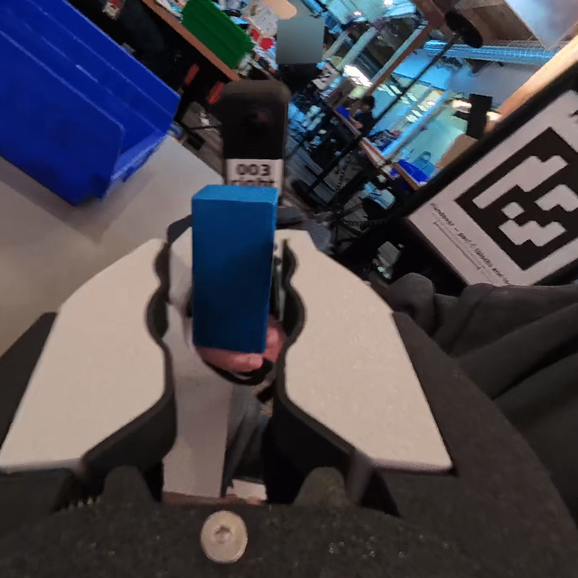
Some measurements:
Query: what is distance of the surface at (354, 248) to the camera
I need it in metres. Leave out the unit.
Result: 3.272
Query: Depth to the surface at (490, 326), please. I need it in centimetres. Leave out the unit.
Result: 40.6
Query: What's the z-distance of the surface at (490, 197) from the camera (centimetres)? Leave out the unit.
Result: 63.8
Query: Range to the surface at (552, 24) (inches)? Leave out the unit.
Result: 150.3
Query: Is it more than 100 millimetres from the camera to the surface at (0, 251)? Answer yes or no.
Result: Yes
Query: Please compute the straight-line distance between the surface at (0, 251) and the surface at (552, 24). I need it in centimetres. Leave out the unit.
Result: 500.1
